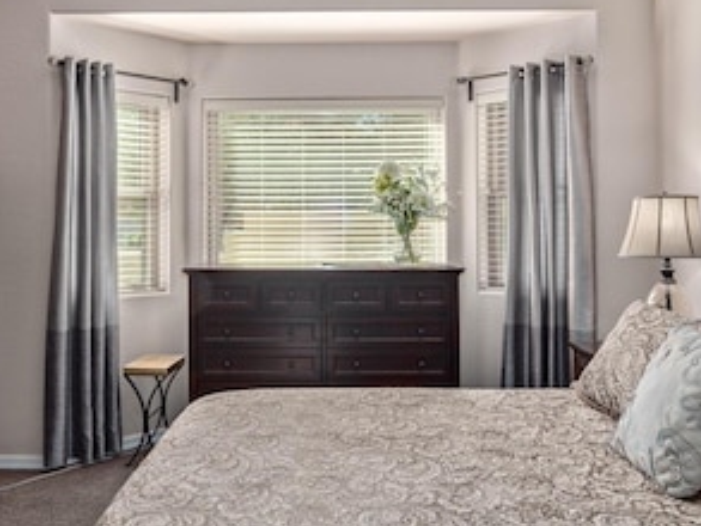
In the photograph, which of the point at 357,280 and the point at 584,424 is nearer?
the point at 584,424

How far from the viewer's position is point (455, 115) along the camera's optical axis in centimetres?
465

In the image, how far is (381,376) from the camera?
4.04 metres

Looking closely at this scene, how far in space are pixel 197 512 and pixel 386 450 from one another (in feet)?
2.11

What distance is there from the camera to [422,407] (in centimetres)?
256

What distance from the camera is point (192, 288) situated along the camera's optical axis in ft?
13.1

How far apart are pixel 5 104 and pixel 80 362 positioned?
4.97 ft

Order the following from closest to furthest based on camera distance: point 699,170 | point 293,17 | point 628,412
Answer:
1. point 628,412
2. point 699,170
3. point 293,17

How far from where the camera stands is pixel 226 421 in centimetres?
236

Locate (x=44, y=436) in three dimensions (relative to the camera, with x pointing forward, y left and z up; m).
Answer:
(3.94, 1.69, -0.95)

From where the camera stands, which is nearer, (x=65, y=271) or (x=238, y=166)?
(x=65, y=271)

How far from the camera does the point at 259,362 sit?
401cm

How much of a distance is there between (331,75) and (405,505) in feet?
11.3

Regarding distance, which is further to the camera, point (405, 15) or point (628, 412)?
point (405, 15)

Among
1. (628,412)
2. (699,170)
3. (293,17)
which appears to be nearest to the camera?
(628,412)

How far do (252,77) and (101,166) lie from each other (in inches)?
46.2

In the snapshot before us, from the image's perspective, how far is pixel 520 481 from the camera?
1.82 metres

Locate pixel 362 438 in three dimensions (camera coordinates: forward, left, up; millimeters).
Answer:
(2183, -31, -520)

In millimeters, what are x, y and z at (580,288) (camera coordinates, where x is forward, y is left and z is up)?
(3952, -1243, -125)

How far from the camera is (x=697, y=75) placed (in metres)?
3.40

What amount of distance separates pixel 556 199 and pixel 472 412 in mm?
1935

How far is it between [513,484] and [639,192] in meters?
2.67

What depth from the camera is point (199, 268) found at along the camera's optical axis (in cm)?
395
